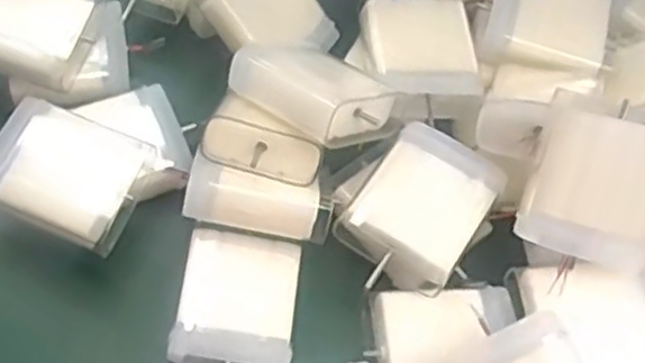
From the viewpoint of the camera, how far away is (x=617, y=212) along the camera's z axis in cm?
27.6

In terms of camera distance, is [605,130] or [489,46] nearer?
[605,130]

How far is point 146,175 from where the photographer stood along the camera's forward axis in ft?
0.928

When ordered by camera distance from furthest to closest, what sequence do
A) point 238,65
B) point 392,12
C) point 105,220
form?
point 392,12 > point 238,65 > point 105,220

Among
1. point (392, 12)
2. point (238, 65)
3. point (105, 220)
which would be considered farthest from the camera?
point (392, 12)

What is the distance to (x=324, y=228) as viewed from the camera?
293mm

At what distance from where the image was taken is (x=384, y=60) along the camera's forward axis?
0.314m

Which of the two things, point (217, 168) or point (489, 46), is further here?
point (489, 46)

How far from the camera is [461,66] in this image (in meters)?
0.324

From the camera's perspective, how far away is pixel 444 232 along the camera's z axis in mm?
308

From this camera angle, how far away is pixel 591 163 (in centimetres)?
27.5

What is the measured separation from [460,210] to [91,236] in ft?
0.440

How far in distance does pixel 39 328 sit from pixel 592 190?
198 mm

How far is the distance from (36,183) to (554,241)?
17.5 centimetres

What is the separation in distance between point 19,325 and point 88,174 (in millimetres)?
68

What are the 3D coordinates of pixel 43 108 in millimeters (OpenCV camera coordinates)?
(-98, -26, 278)

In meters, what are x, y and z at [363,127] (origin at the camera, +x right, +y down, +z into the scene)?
(0.014, -0.019, 0.294)

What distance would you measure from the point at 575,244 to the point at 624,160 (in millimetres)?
31

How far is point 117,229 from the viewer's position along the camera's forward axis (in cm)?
28.2

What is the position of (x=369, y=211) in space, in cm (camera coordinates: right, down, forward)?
(1.6, 1.1, 29.7)

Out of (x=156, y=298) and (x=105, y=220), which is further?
(x=156, y=298)

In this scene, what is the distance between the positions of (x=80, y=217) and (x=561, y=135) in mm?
159

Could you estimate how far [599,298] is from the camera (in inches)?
10.99
